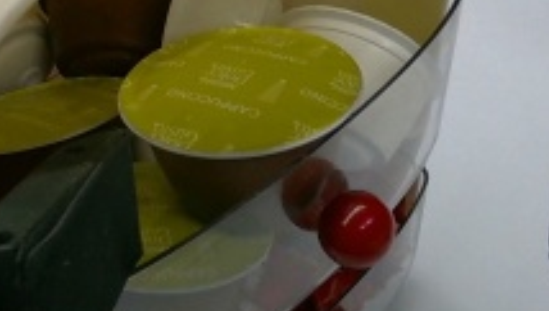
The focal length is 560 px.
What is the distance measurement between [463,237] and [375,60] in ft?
0.473

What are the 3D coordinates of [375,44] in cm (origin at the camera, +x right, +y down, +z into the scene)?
(3.0, -3.3, 16.4)

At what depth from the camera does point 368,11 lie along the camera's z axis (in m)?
0.166

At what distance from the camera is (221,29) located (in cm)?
16.1

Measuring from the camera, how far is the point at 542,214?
0.275m

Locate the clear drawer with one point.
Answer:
(298, 263)

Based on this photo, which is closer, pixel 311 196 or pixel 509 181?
pixel 311 196

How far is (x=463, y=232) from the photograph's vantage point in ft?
0.899

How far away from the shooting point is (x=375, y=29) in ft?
0.542

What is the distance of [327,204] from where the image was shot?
0.124 meters

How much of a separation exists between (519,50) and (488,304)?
0.584 feet

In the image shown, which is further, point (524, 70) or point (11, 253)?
point (524, 70)

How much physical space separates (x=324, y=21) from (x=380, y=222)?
3.11 inches

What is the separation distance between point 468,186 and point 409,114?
0.171 m

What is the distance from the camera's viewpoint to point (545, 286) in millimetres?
252

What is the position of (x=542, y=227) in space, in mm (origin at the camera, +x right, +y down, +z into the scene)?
(132, 35, 270)

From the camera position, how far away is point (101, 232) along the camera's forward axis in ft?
0.269

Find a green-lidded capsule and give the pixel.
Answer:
[239,86]

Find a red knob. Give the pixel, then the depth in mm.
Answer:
(355, 227), 117 mm

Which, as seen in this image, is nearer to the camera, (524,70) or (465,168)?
(465,168)
